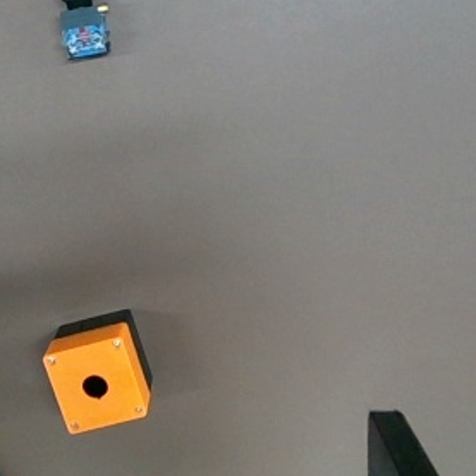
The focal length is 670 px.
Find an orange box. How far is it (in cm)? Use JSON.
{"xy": [97, 368], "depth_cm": 57.0}
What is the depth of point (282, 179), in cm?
60.1
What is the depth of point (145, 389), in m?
0.60
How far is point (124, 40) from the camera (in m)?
0.57
